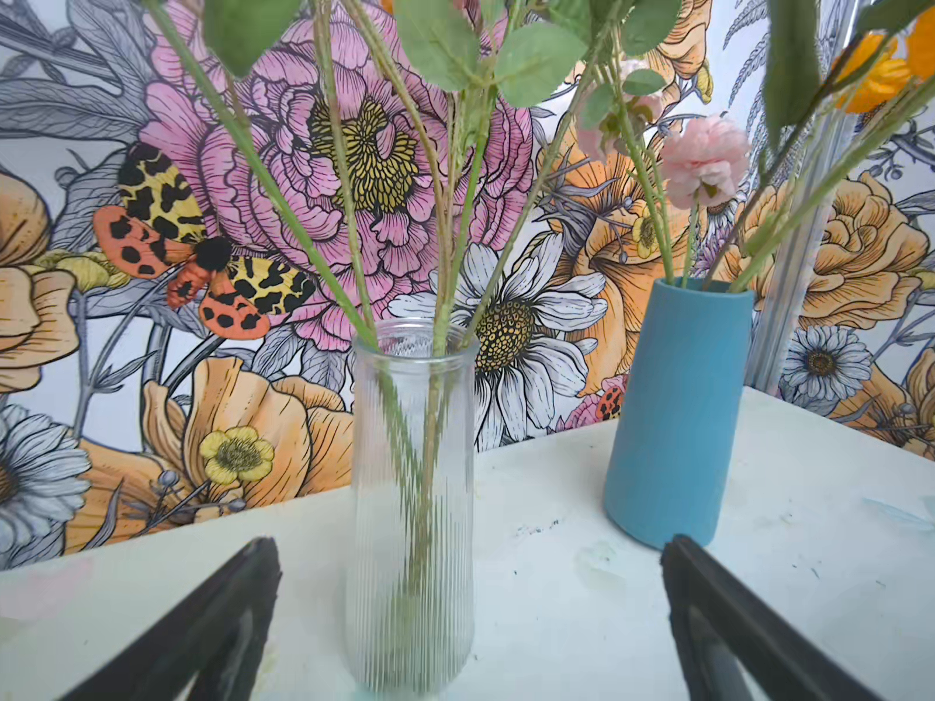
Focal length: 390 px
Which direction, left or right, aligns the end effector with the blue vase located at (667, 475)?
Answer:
Right.
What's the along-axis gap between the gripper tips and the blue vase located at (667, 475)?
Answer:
180 millimeters.
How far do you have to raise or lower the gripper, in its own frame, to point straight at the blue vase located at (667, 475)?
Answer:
154 millimeters down.
